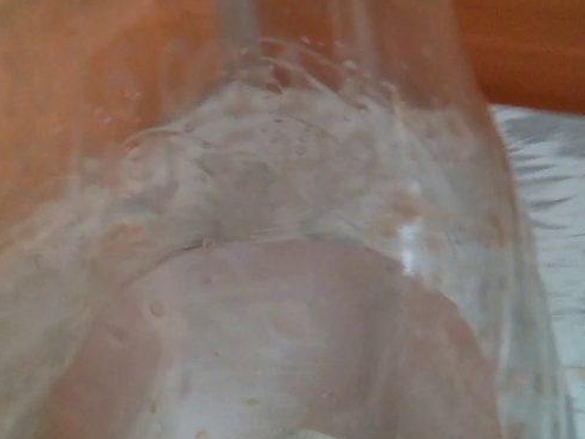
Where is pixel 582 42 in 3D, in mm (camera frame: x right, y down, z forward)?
(299, -183, 497)

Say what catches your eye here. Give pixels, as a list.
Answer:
- clear bottle (245, 315)

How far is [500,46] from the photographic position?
53.8 cm

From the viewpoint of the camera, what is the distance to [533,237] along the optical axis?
35.2 centimetres

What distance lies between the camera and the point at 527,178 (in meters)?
0.413

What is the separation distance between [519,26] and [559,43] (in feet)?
0.146

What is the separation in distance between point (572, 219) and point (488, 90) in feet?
0.836

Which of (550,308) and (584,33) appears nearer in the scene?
(550,308)

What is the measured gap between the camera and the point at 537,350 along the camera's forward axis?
26.8cm

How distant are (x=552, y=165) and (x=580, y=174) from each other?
0.024m

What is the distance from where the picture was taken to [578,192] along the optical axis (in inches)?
15.40

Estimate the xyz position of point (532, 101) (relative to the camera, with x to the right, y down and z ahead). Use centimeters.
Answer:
(27.6, -13.6, 54.9)

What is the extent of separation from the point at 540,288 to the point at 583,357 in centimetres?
5.5

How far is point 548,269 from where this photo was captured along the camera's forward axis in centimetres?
32.4

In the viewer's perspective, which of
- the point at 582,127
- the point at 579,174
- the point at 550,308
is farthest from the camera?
the point at 582,127

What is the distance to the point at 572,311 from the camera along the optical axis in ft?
0.964

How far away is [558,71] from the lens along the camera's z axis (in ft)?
1.711

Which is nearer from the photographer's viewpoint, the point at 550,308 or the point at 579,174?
the point at 550,308
